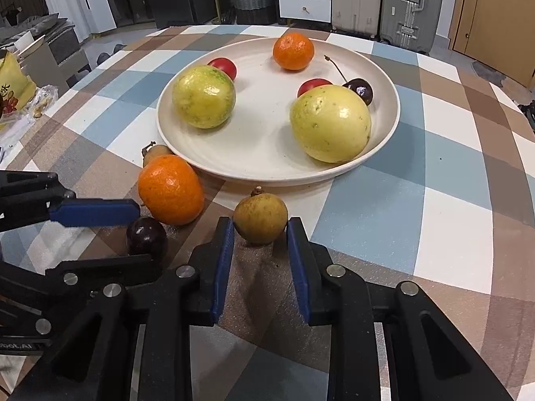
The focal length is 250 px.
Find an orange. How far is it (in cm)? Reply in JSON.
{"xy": [168, 186], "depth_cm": 11.9}
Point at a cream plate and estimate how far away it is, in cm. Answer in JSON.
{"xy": [255, 146], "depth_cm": 17.8}
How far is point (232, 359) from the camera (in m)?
0.093
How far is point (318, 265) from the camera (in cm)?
8.4
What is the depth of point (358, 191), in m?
0.149
